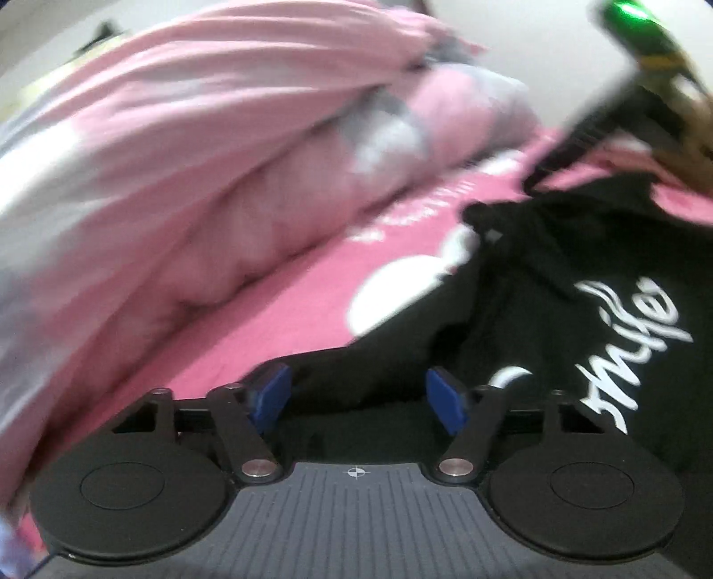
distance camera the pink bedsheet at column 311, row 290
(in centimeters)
approx. 31.8 centimeters

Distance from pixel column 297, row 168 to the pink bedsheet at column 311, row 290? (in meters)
approx. 0.148 meters

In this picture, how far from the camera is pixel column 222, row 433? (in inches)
approx. 2.9 inches

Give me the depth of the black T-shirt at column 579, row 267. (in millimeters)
approx. 210 millimeters

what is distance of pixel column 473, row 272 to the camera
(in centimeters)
approx. 21.5 centimeters

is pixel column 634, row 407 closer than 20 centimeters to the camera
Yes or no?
yes

